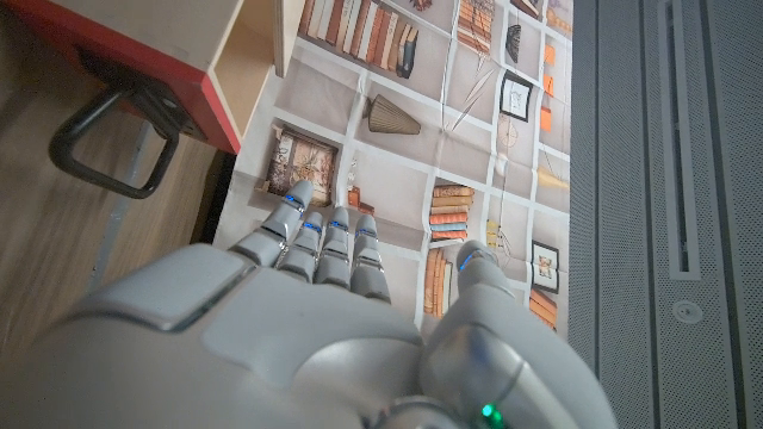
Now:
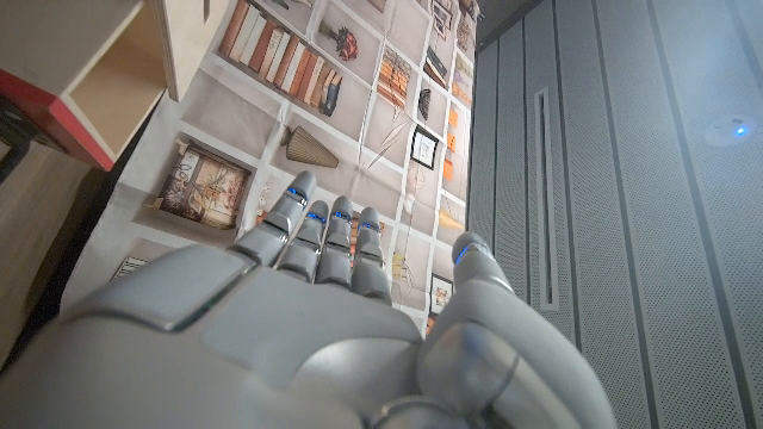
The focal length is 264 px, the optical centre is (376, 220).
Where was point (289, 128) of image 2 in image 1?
[369, 98]
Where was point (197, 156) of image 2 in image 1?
[291, 139]
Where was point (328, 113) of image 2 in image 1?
[406, 75]
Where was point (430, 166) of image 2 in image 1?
[524, 117]
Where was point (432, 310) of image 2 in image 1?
[534, 281]
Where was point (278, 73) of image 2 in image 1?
[353, 41]
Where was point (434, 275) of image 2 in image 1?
[535, 243]
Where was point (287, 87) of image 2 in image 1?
[364, 55]
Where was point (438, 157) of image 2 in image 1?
[533, 106]
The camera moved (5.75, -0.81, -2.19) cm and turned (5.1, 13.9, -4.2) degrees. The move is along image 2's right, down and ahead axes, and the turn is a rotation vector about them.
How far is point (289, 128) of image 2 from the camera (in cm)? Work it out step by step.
In image 1: (369, 98)
Lens distortion: small, but non-square pixels can throw off triangulation
Estimated depth ≈ 58.6 cm
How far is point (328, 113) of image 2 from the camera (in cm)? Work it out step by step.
In image 1: (406, 75)
Lens distortion: small, but non-square pixels can throw off triangulation
Estimated depth ≈ 65.1 cm
